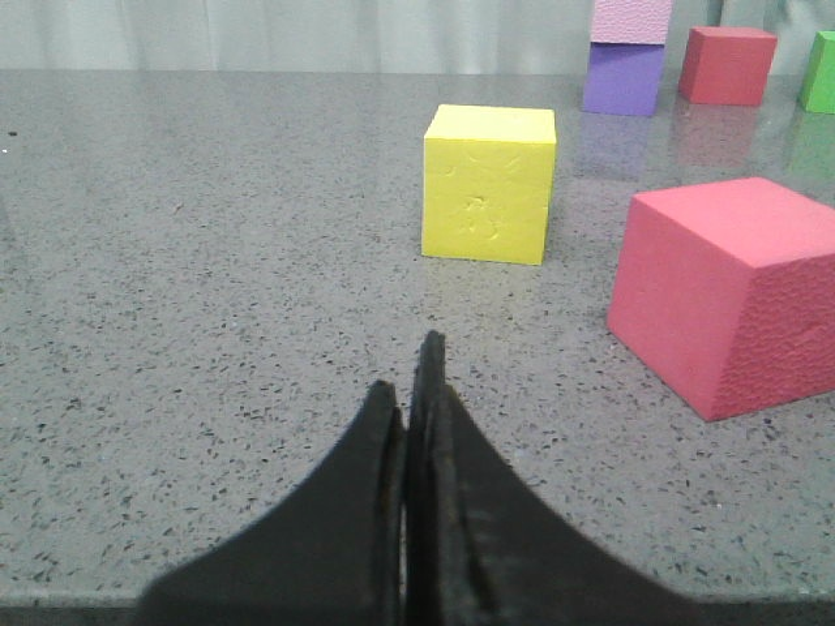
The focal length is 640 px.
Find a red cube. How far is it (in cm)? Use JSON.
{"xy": [731, 294], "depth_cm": 19.8}
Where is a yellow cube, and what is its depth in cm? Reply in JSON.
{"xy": [489, 180], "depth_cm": 29.7}
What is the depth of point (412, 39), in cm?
70.5
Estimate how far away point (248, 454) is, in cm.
20.1
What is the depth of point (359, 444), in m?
0.096
